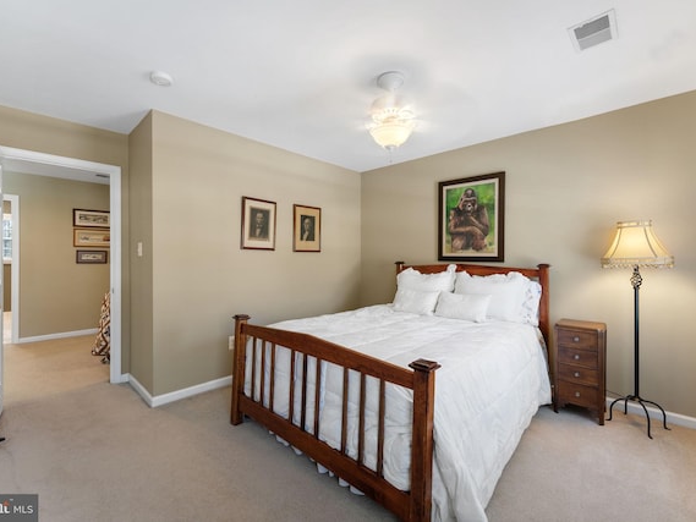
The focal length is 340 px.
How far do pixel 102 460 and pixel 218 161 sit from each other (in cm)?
248

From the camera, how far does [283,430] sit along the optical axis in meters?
2.10

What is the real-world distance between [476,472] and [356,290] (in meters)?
3.26

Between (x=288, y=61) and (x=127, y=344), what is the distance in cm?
301

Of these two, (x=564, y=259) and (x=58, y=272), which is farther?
(x=58, y=272)

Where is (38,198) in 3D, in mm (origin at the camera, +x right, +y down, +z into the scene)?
(-4481, -900, 4837)

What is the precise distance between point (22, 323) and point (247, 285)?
3.83 metres

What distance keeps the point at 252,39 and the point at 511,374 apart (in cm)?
259

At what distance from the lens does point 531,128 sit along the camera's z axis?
3221 mm

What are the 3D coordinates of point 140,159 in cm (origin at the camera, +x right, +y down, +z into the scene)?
(-190, -92, 306)

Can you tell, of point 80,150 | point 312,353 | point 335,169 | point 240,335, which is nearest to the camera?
point 312,353

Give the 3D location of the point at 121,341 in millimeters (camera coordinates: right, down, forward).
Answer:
(-2229, 796, 3297)

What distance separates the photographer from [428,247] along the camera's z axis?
13.2ft

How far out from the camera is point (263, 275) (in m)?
3.65

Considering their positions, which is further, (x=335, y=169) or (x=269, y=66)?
(x=335, y=169)

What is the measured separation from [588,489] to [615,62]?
2.55 metres

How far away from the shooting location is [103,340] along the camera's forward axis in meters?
4.17

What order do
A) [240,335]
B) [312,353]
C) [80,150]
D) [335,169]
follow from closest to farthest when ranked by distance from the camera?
1. [312,353]
2. [240,335]
3. [80,150]
4. [335,169]

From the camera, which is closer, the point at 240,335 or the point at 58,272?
the point at 240,335

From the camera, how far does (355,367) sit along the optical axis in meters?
1.69

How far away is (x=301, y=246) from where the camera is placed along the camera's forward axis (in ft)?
13.2

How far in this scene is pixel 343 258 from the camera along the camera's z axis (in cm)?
457

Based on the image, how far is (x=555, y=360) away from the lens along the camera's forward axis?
9.02ft
